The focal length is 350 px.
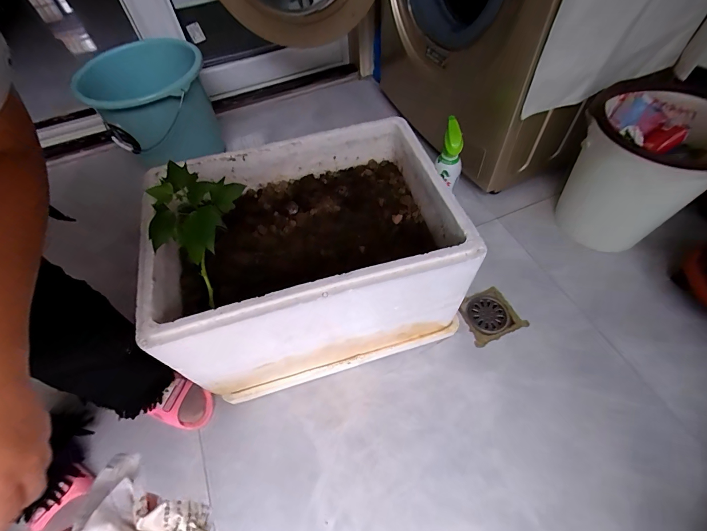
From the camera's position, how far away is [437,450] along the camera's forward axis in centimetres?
61.7

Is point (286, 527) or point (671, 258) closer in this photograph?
point (286, 527)

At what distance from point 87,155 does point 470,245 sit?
1.30 metres

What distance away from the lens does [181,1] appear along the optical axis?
1.08 metres

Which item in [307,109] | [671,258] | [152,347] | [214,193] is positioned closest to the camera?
[152,347]

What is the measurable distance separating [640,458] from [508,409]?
220mm

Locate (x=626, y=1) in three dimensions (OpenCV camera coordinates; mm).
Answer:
(459, -444, 581)

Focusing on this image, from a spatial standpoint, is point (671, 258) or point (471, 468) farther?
point (671, 258)

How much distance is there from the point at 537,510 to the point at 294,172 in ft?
2.38

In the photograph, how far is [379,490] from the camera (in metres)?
0.58

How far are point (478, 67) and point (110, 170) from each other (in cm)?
120.4

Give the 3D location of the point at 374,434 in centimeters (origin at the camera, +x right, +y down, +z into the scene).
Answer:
(4.0, 31.3, 64.0)

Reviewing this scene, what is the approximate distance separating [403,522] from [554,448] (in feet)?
0.97

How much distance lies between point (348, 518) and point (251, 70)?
55.12 inches

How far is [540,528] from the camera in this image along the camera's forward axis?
550 millimetres

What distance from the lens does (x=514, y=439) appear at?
2.044 ft

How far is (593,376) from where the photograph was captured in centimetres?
67.1

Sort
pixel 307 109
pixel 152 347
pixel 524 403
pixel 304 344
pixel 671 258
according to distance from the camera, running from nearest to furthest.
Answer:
1. pixel 152 347
2. pixel 304 344
3. pixel 524 403
4. pixel 671 258
5. pixel 307 109

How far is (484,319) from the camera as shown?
29.56 inches

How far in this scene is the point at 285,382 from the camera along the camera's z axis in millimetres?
666

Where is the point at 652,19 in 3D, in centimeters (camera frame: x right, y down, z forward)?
(58.5, -48.1, 67.7)

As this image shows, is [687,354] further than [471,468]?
Yes

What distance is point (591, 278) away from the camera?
31.22 inches
